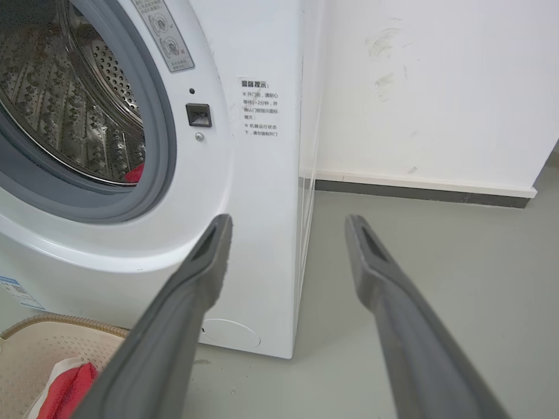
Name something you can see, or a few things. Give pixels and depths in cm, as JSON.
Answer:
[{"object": "dark skirting", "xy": [418, 192], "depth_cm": 92.6}]

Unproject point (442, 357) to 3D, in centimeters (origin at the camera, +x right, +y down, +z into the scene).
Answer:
(3.5, 3.2, 6.1)

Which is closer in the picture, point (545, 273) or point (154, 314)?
point (154, 314)

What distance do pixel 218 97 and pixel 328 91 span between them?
2.002 ft

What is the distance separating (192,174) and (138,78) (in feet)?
0.35

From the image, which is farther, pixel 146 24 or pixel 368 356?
pixel 368 356

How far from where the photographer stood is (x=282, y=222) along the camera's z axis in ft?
1.04

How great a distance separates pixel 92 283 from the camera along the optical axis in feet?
1.59

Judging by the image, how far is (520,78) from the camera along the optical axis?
674 millimetres

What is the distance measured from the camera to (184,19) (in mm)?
225

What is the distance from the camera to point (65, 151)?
0.58 metres

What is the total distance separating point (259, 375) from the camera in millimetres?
541

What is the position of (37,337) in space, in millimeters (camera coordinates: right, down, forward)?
(-415, 220, 482)

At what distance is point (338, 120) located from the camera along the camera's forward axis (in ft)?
2.76

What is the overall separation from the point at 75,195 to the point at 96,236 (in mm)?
69

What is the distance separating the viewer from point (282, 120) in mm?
245

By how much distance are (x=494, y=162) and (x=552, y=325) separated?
45.3 cm

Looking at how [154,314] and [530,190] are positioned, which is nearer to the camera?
[154,314]
